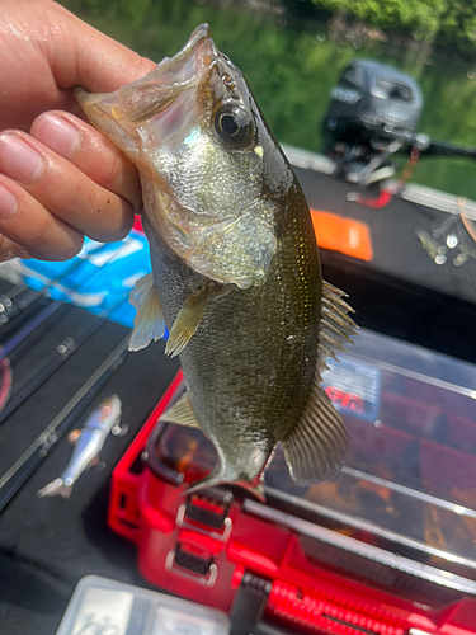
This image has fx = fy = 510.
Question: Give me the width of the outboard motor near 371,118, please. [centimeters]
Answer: Around 30.4 cm.

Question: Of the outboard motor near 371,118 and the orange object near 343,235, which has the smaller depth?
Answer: The orange object.

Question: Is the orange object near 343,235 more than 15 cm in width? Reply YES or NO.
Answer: NO.

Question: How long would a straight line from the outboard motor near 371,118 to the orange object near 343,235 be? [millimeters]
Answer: Around 495 mm.

